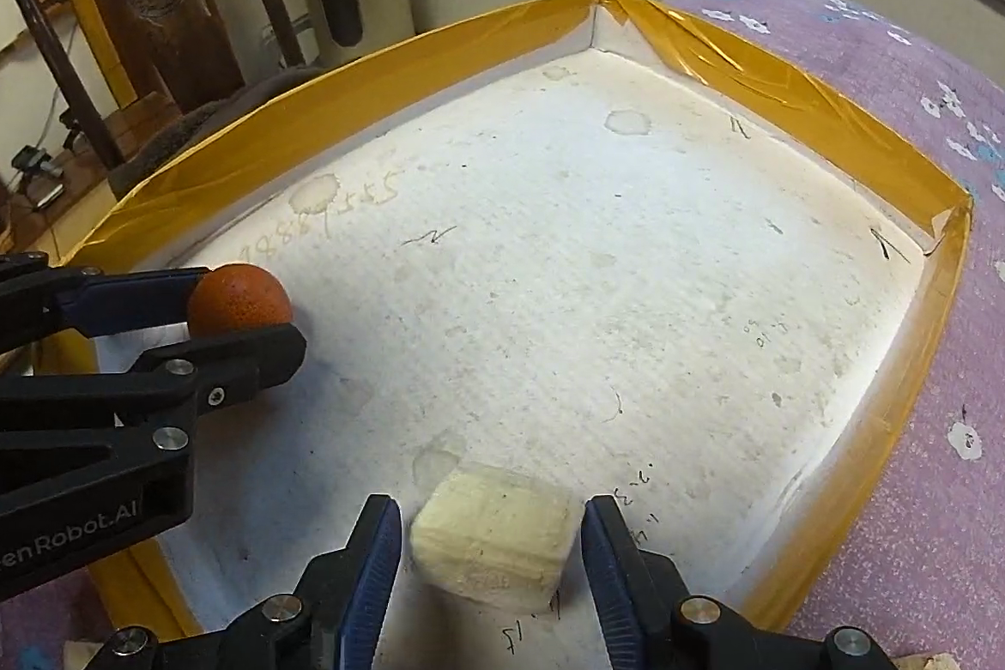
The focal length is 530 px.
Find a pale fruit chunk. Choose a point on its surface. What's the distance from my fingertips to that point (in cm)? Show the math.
Where the fingertips would meet: at (490, 518), depth: about 12.9 cm
Pale fruit chunk: at (491, 543), depth: about 9.9 cm
Ahead = object depth - fingertip depth = 9.9 - 12.9 = -3.0 cm
Right of the fingertips: about 0.0 cm
Down from the fingertips: about -0.3 cm
Distance = sqrt(ahead^2 + right^2 + down^2) = sqrt((-3.0)^2 + 0.0^2 + (-0.3)^2) = 3.0 cm
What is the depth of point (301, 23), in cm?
150.5
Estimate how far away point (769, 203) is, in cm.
19.3
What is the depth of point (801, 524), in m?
0.11
